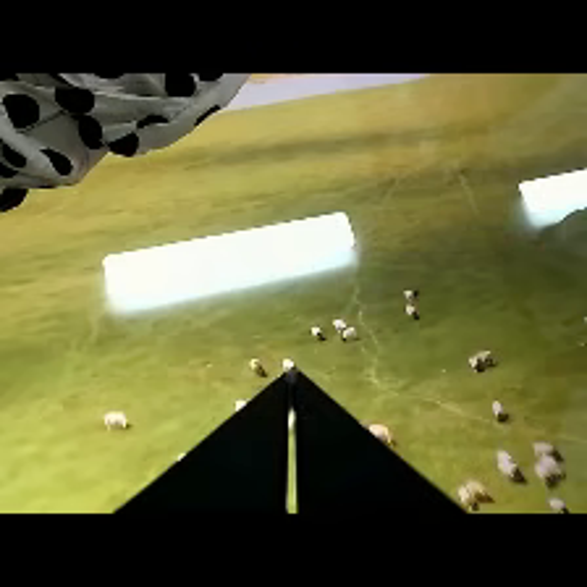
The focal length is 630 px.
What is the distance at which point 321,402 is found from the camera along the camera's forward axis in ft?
0.49

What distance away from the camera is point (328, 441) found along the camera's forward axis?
0.13 meters

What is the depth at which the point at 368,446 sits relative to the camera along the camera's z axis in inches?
5.09
